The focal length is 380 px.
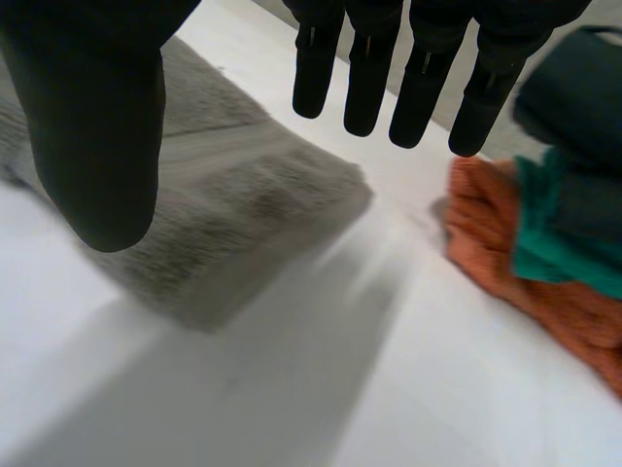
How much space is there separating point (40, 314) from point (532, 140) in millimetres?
648

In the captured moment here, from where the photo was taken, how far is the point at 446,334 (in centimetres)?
21.2

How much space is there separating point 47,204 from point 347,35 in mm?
606

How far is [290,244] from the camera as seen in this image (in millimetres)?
208

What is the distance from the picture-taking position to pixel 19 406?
0.103 meters

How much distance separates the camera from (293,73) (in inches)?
17.55

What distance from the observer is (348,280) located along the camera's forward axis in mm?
207

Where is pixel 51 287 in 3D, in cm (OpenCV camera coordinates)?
(-8.9, 2.0, 13.1)

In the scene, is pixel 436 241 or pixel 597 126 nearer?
pixel 597 126

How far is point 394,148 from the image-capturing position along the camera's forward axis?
0.410 m

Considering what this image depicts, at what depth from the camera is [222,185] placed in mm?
219

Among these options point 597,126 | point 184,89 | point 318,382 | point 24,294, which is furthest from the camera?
point 184,89

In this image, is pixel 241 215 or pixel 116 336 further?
pixel 241 215

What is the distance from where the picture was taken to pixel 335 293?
7.68 inches

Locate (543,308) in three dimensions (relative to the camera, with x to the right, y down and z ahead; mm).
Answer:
(160, 53, 258)

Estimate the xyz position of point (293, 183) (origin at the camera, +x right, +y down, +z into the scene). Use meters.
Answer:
(-0.010, -0.031, 0.257)

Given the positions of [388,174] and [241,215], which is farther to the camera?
[388,174]

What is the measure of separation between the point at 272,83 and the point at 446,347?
0.989ft

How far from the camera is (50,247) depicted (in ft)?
0.465

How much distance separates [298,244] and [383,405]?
0.299ft

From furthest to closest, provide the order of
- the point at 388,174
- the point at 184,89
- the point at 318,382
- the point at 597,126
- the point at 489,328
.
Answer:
1. the point at 388,174
2. the point at 184,89
3. the point at 489,328
4. the point at 597,126
5. the point at 318,382

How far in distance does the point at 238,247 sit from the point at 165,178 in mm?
56

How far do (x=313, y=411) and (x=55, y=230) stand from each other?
0.397 feet
